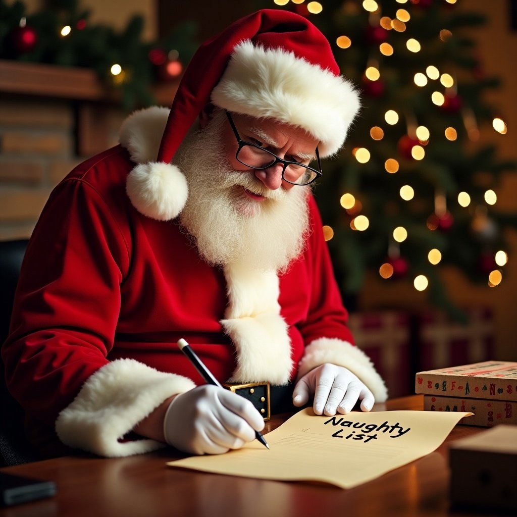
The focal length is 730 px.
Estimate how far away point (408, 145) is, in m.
3.10
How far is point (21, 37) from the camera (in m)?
2.54
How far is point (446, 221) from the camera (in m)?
3.22
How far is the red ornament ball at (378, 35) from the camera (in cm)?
315.8
